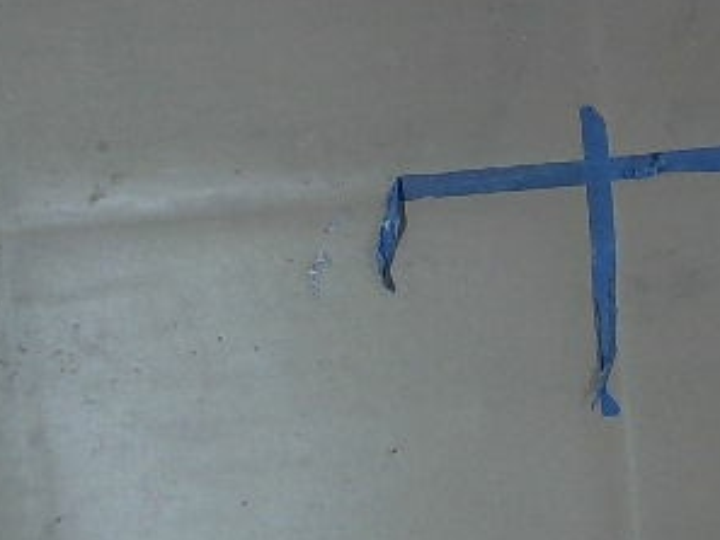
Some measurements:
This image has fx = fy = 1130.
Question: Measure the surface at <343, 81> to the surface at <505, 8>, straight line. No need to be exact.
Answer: I get 7 centimeters.

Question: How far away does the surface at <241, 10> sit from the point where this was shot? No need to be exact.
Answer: Around 47 centimeters.

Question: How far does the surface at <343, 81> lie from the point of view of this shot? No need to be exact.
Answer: Somewhere near 46 centimeters.

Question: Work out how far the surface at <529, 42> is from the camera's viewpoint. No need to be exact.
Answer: The depth is 45 centimeters.

